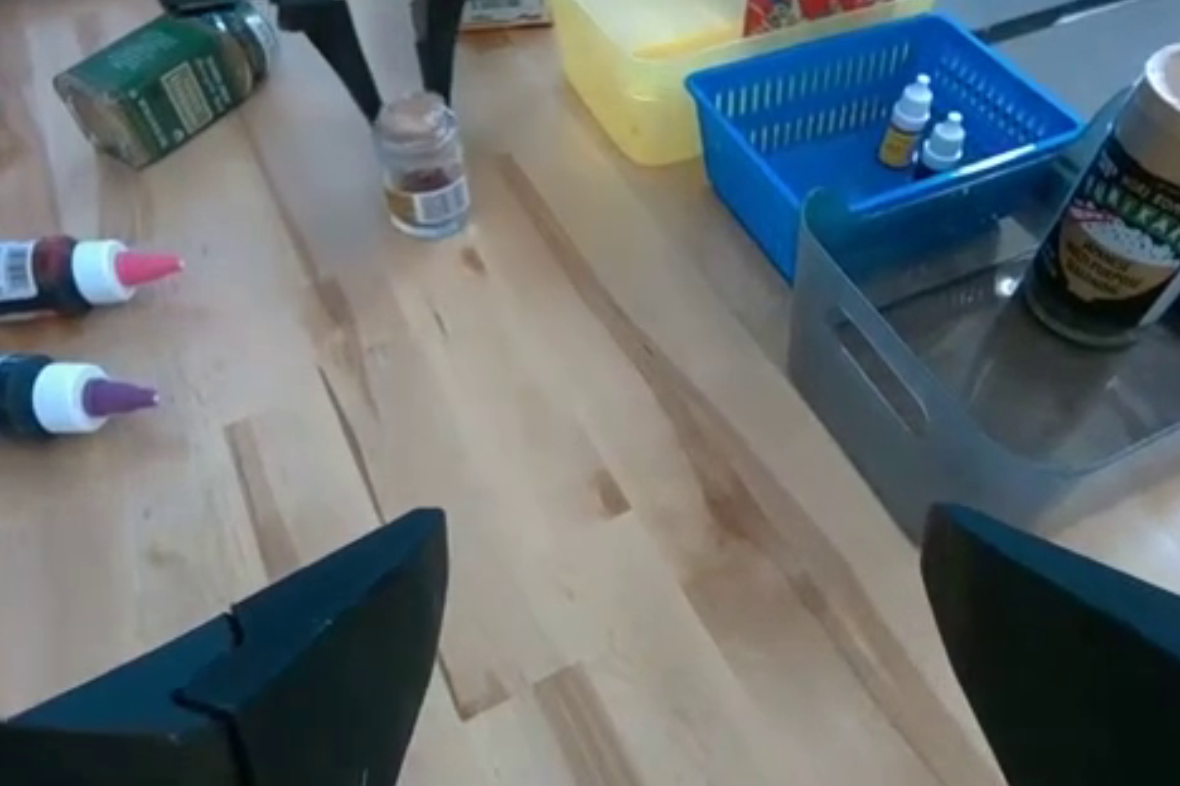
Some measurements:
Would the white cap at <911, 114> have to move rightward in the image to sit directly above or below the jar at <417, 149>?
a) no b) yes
a) no
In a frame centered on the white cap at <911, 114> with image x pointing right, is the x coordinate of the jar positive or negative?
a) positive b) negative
b) negative
